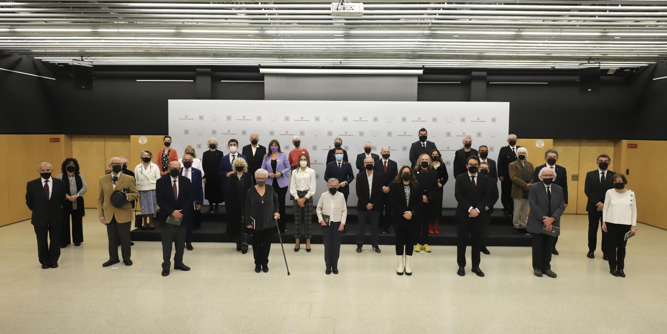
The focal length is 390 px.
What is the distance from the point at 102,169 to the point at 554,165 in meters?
11.3

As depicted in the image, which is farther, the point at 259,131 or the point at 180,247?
the point at 259,131

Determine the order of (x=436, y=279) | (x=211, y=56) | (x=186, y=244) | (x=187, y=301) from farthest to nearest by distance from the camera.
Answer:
(x=211, y=56), (x=186, y=244), (x=436, y=279), (x=187, y=301)

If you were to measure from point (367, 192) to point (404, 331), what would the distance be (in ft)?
9.05

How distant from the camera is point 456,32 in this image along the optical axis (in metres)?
6.88

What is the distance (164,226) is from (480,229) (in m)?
4.55

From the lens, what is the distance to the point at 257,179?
5.43 metres

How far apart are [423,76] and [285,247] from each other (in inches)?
247

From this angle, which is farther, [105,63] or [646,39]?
[105,63]

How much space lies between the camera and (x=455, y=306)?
4559mm

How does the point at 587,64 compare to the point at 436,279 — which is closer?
the point at 436,279

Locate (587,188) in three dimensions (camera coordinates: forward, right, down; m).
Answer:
(6.41, 4.22, 0.36)

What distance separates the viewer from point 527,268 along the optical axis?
19.7 ft

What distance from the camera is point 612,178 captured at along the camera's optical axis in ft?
18.5

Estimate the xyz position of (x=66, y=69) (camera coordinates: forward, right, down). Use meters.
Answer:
(10.48, -7.26, -2.65)

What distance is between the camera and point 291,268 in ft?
19.3

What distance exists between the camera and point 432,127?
30.1ft

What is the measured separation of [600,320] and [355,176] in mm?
5498

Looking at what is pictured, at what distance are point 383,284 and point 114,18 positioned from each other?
5877 millimetres

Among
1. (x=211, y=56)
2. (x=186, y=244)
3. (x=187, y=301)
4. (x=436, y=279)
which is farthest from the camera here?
(x=211, y=56)

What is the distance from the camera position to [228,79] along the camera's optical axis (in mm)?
10727

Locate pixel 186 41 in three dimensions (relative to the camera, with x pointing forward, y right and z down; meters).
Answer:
(7.70, -2.94, -2.50)

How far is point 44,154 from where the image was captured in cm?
999
